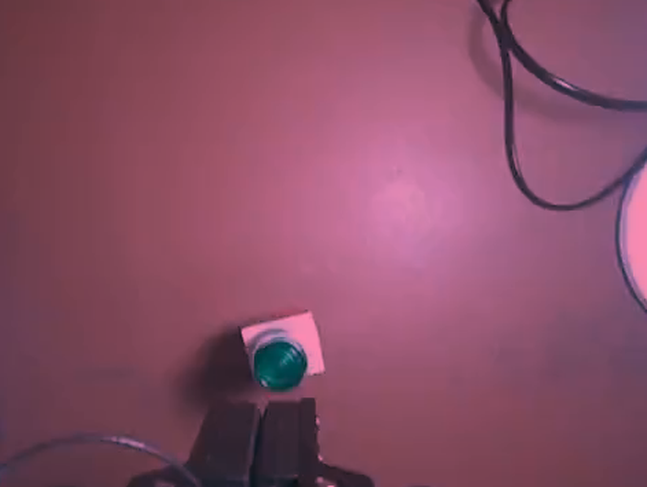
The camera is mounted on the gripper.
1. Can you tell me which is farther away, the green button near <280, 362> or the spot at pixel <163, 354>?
spot at pixel <163, 354>
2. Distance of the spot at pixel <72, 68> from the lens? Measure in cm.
30.2
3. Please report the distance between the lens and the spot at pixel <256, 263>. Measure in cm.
31.0
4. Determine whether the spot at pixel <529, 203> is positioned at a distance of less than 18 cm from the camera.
no
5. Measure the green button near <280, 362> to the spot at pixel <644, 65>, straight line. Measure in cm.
27.1
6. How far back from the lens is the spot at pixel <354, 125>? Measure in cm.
31.1
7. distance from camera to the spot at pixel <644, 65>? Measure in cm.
31.9
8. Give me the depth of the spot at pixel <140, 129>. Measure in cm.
30.5
